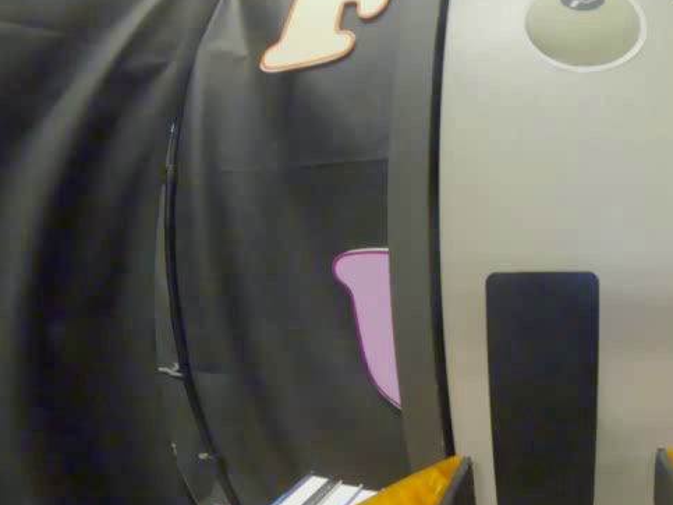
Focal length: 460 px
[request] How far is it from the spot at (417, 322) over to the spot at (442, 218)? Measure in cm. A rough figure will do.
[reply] roughly 4 cm
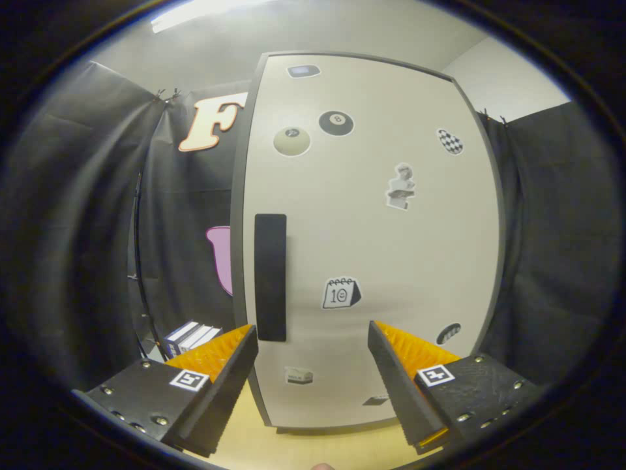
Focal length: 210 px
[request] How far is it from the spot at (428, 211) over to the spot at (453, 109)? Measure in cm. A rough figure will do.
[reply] roughly 21 cm
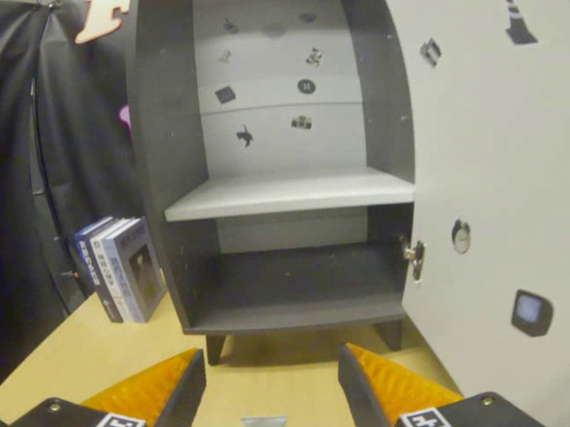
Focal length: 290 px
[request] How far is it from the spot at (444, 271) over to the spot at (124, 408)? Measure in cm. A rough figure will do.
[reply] roughly 33 cm
